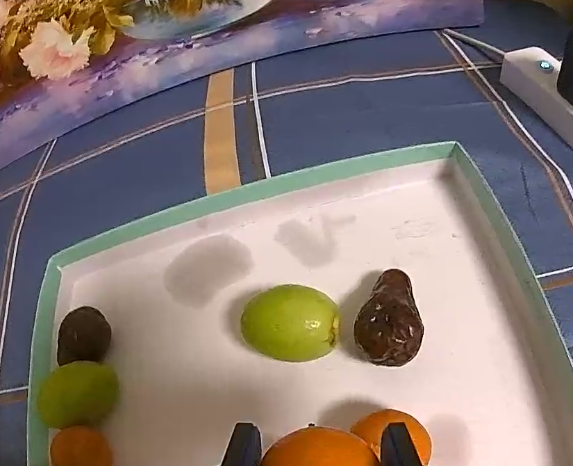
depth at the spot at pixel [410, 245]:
0.25 m
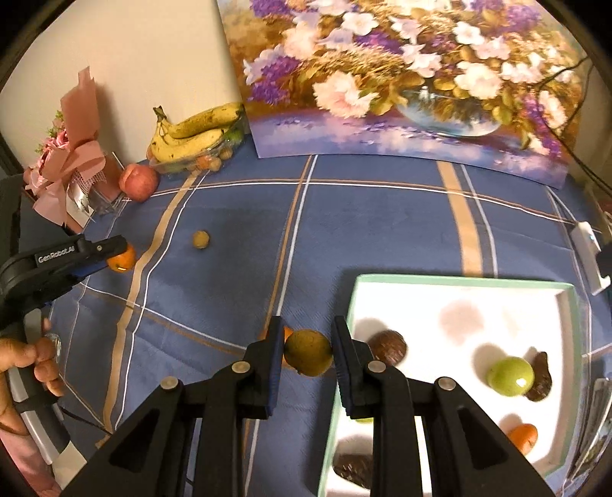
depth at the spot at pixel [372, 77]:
0.23 m
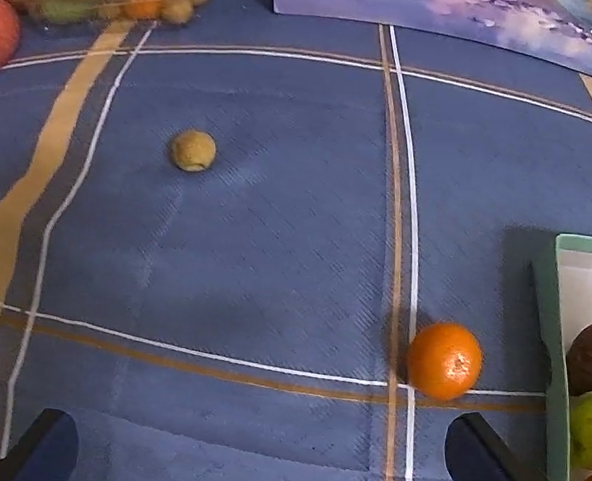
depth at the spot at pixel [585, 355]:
0.19 m
